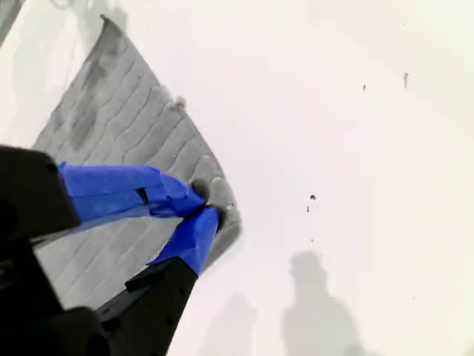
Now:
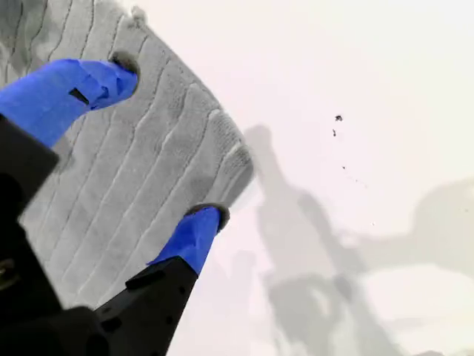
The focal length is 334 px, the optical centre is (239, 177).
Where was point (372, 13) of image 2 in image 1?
[347, 119]
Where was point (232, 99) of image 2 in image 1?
[231, 169]
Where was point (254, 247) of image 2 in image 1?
[223, 308]
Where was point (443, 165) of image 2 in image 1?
[395, 253]
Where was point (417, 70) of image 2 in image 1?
[378, 167]
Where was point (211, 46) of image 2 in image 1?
[224, 126]
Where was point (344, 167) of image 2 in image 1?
[312, 240]
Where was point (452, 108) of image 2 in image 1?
[405, 203]
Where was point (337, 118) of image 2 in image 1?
[311, 197]
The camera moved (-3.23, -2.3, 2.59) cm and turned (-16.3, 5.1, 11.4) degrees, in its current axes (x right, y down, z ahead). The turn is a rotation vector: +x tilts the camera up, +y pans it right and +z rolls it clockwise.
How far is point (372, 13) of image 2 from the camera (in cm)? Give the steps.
Match in image 1: (347, 119)
Lens distortion: small
Corrected for the turn = (347, 119) rotated by (16.3, -5.1, -11.4) degrees = (300, -3)
Parallax in x = 300 − 372 = -72 px
Pixels from centre = 300 − 239 = 61 px
Depth = (focal length × move right − pixels from centre × move ahead) / parallax = (334 × (-3.23) − 61 × 2.59) / (-72) = (-1078.82 − 157.99) / (-72) = -1236.81 / (-72) = 17.2 cm
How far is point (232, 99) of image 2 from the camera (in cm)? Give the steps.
Match in image 1: (231, 169)
Lens distortion: small
Corrected for the turn = (231, 169) rotated by (16.3, -5.1, -11.4) degrees = (189, 76)
Parallax in x = 189 − 232 = -43 px
Pixels from centre = 189 − 239 = -50 px
Depth = (focal length × move right − pixels from centre × move ahead) / parallax = (334 × (-3.23) − (-50) × 2.59) / (-43) = (-1078.82 − (-129.5)) / (-43) = -949.32 / (-43) = 22.1 cm
